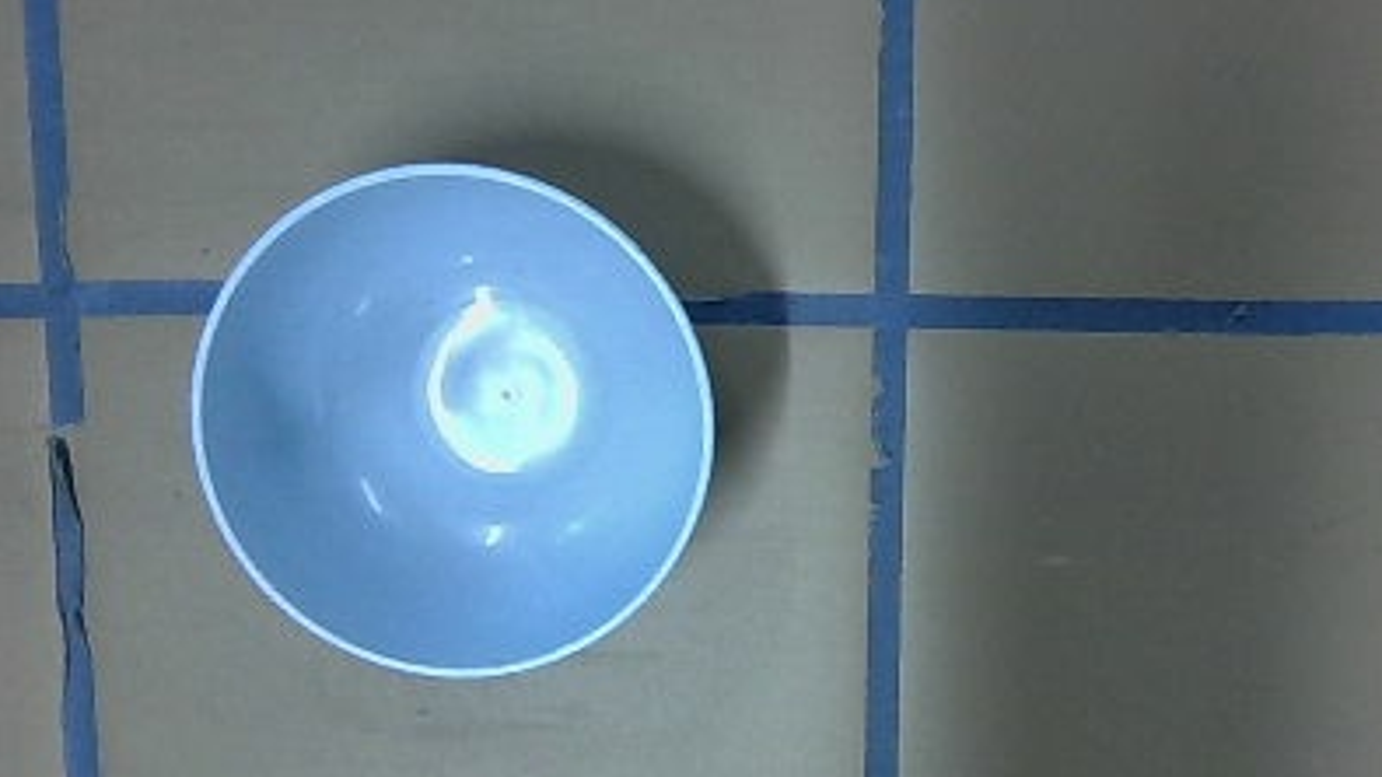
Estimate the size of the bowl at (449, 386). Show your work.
Physical span: about 13.4 cm
Edges: (194, 420), (711, 420)
Span in the image = 711 - 194 = 517 px
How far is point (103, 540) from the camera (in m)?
0.483
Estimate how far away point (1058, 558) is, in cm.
48.1
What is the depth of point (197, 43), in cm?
46.0
